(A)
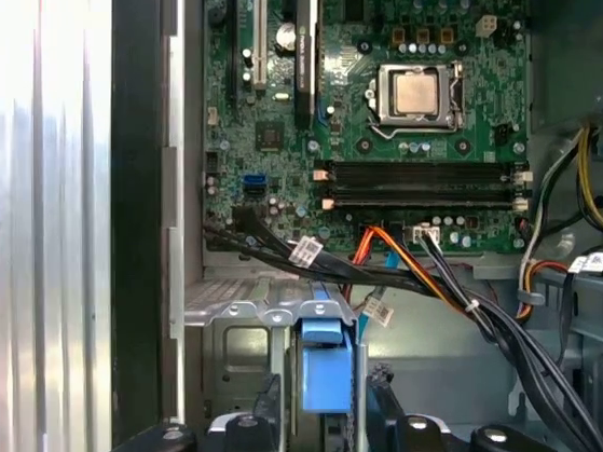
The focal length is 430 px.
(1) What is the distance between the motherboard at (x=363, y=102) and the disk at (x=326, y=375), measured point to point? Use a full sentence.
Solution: The distance of the motherboard at (x=363, y=102) from the disk at (x=326, y=375) is about 21.3 cm.
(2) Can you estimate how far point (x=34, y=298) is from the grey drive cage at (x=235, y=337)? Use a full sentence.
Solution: The direct distance between the grey drive cage at (x=235, y=337) and point (x=34, y=298) works out to 16.3 cm.
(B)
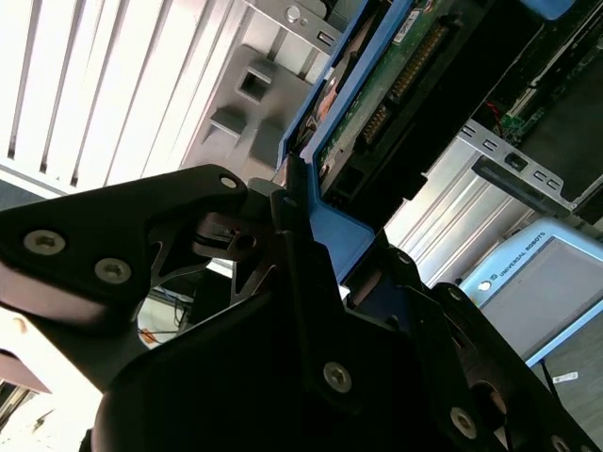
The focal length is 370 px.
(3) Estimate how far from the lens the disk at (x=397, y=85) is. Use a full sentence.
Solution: In this image, the depth of the disk at (x=397, y=85) is roughly 11.7 cm.
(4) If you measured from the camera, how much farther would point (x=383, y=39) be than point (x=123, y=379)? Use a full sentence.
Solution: Subtracting the depth of point (x=123, y=379) from that of point (x=383, y=39) gives 7.9 cm.
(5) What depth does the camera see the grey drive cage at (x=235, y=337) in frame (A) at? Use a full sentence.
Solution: The grey drive cage at (x=235, y=337) in frame (A) has a depth from the camera of 33.3 cm.
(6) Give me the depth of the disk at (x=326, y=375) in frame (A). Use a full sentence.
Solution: The photo places the disk at (x=326, y=375) in frame (A) at a depth of 18.1 cm.
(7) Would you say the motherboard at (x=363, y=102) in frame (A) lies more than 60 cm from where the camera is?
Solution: No
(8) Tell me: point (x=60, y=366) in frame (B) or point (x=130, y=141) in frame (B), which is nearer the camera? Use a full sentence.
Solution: In the depth comparison of point (x=60, y=366) in frame (B) and point (x=130, y=141) in frame (B), the closer one is point (x=60, y=366) in frame (B).
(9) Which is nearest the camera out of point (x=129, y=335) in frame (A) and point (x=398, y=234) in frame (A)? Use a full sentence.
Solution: Depth-wise, of point (x=129, y=335) in frame (A) and point (x=398, y=234) in frame (A), the nearer is point (x=129, y=335) in frame (A).
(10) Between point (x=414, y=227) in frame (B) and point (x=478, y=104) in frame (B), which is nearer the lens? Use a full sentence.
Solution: Measured from the camera, the closer of point (x=478, y=104) in frame (B) and point (x=414, y=227) in frame (B) is point (x=478, y=104) in frame (B).
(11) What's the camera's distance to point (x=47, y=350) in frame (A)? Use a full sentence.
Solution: The distance from the camera to point (x=47, y=350) in frame (A) comes out to 33.3 cm.
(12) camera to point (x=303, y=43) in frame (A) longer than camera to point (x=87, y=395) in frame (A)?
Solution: No
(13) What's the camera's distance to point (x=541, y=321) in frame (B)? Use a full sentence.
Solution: The photo places point (x=541, y=321) in frame (B) at a depth of 57.2 cm.
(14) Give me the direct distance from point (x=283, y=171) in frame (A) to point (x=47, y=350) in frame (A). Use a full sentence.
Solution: From point (x=283, y=171) in frame (A) to point (x=47, y=350) in frame (A) it is 23.5 cm.
